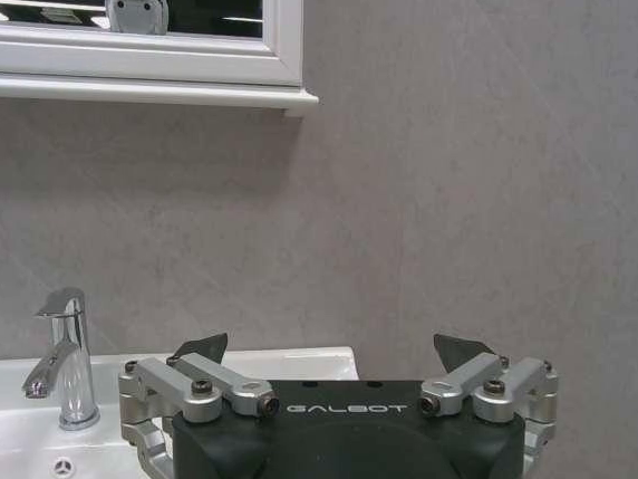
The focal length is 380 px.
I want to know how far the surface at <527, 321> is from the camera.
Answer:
70.1 cm
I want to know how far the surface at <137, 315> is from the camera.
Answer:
57.9 cm
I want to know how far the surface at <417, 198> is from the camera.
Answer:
63.1 cm
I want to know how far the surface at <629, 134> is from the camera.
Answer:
67.4 cm
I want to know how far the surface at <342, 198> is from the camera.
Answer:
61.1 cm
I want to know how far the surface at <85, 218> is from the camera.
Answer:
54.7 cm
